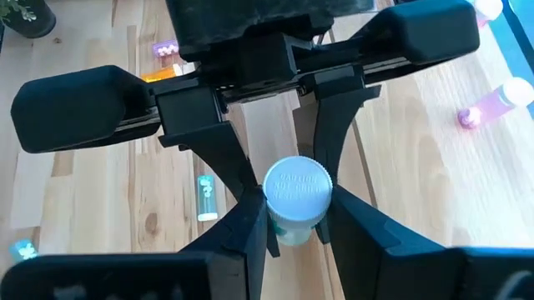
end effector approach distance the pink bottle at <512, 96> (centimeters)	14.0
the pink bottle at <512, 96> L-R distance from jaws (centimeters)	right by 19.8
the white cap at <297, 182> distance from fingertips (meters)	0.012
